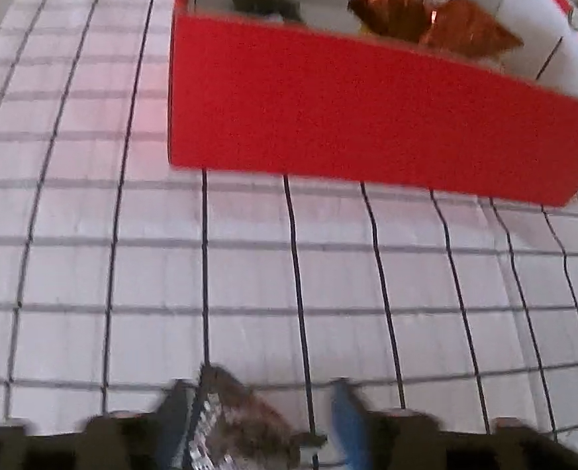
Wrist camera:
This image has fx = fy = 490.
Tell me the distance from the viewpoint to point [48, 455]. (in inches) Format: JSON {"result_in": 3.1}
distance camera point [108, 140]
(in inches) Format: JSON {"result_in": 11.1}
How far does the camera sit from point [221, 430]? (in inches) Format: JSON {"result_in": 7.1}
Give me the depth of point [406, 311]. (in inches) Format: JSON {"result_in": 10.2}
